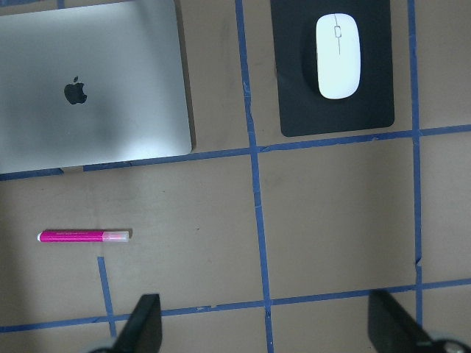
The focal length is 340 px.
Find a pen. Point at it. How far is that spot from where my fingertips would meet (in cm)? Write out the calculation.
Where the fingertips would meet: pixel (262, 302), depth ~ 16.0 cm
Pen: pixel (85, 237), depth ~ 50.5 cm
Ahead = object depth - fingertip depth = 50.5 - 16.0 = 34.5 cm
Right of the fingertips ~ -24.1 cm
Down from the fingertips ~ 3.4 cm
Straight-line distance = sqrt(ahead**2 + right**2 + down**2) = sqrt(34.5**2 + (-24.1)**2 + 3.4**2) = 42.2 cm
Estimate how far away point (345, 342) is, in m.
0.545
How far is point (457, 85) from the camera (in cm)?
48.6
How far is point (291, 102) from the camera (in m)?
0.487
